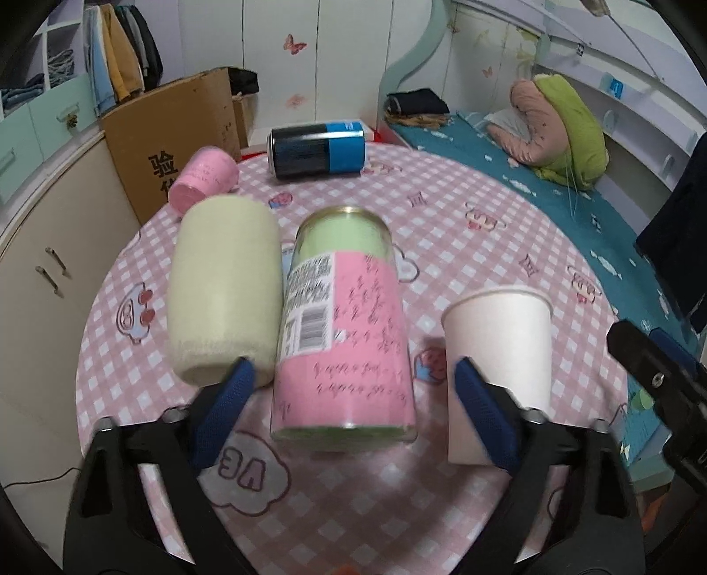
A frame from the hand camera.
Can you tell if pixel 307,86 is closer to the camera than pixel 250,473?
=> no
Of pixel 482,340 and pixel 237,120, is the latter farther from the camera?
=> yes
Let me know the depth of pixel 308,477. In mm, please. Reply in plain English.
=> In camera coordinates, pixel 308,477 has a depth of 123mm.
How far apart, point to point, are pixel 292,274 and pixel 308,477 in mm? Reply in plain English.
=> The direct distance between pixel 292,274 and pixel 308,477 works out to 117mm.
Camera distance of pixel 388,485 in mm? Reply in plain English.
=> The camera sees pixel 388,485 at a depth of 122mm.
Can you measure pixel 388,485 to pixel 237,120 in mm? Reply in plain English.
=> Pixel 237,120 lies at a distance from pixel 388,485 of about 1372mm.
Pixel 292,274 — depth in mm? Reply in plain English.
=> Relative to the camera, pixel 292,274 sits at a depth of 147mm.
